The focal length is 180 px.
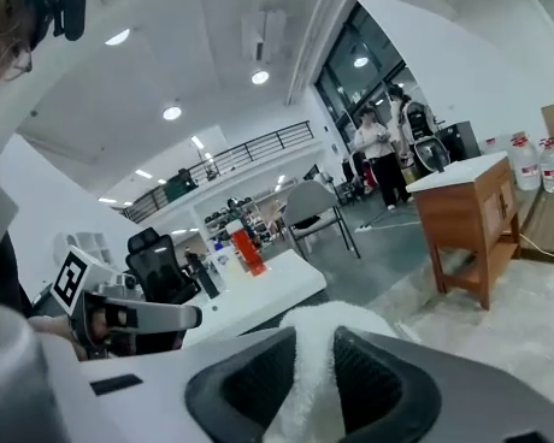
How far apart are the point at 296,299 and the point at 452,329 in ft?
3.292

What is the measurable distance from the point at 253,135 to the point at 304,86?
252.8 centimetres

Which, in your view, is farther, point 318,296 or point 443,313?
point 443,313

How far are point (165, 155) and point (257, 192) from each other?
3.487 m

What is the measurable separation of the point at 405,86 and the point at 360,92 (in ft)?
4.700

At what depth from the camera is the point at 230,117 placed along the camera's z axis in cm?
628.3

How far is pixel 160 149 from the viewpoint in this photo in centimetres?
588.9

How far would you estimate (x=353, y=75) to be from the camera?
3885 millimetres

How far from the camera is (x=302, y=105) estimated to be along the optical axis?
6.331 metres

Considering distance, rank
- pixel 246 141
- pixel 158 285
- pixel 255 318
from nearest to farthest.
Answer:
1. pixel 255 318
2. pixel 158 285
3. pixel 246 141

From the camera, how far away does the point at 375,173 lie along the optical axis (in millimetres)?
2589

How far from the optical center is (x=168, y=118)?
194.12 inches

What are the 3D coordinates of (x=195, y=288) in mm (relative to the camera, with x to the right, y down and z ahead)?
(-744, 578, 1545)

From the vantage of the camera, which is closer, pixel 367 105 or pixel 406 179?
pixel 406 179

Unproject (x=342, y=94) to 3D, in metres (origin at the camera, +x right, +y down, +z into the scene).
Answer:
(1.778, -3.858, 4.633)

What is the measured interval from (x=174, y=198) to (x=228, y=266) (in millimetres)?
6409

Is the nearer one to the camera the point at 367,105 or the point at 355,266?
the point at 355,266

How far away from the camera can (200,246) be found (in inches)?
239.36

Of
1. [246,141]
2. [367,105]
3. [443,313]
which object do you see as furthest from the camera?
[246,141]

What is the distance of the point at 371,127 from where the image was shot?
234.0 centimetres

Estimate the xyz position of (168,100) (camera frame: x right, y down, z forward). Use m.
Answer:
(-3.373, -3.598, 4.742)

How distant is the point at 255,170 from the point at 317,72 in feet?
12.672

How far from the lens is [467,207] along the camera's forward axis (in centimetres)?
53.6
